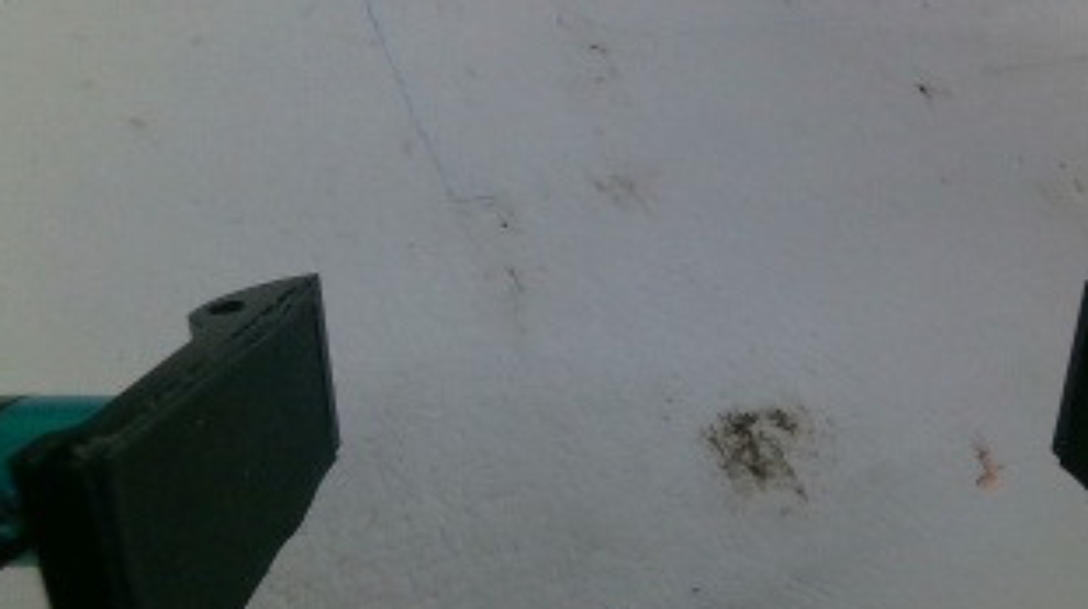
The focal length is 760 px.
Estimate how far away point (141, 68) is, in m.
0.181
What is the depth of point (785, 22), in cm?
26.2
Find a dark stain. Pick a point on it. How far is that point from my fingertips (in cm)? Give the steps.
Where the fingertips would meet: pixel (684, 316), depth ≈ 11.4 cm
Dark stain: pixel (753, 442), depth ≈ 16.1 cm
Ahead = object depth − fingertip depth = 16.1 − 11.4 = 4.7 cm
Right of the fingertips ≈ 1.9 cm
Down from the fingertips ≈ 3.0 cm
Straight-line distance = √(ahead² + right² + down²) = √(4.7² + 1.9² + 3.0²) = 5.9 cm
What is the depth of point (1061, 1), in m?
0.330
